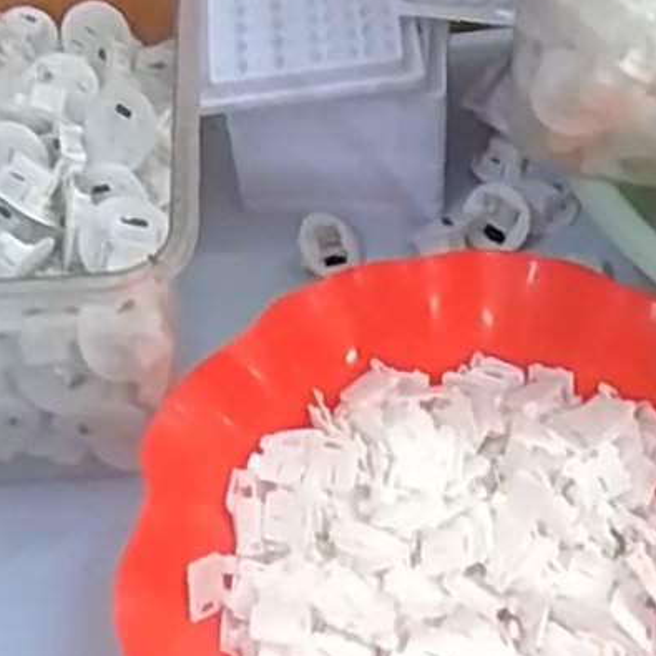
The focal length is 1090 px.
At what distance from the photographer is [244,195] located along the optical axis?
53.0cm

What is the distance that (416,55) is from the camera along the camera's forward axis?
18.53 inches

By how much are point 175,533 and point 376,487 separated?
7.6 cm

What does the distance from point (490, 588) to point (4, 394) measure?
0.18 meters

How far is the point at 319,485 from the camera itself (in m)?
0.39

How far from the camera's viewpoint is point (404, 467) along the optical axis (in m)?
0.39

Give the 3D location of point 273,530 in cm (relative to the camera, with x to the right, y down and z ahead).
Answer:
(-1.9, 7.2, 38.5)

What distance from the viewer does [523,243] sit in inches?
19.73

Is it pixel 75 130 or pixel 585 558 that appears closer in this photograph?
pixel 585 558

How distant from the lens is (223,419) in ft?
1.33

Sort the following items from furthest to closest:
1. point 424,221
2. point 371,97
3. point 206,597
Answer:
point 424,221
point 371,97
point 206,597

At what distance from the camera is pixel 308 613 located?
14.30 inches

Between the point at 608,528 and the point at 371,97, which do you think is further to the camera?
the point at 371,97

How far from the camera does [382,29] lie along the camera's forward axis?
18.48 inches

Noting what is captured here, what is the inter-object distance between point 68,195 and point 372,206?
16.7 cm

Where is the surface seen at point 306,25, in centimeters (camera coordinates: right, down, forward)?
(-0.9, -13.0, 47.6)

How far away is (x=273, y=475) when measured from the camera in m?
0.40

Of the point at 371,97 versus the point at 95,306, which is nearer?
the point at 95,306

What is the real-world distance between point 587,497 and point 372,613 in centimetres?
8.7

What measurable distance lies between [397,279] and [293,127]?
11.0 centimetres

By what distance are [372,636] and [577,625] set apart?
0.233 feet

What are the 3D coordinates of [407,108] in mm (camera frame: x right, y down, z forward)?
(35, -95, 479)

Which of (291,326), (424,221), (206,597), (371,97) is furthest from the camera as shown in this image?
(424,221)
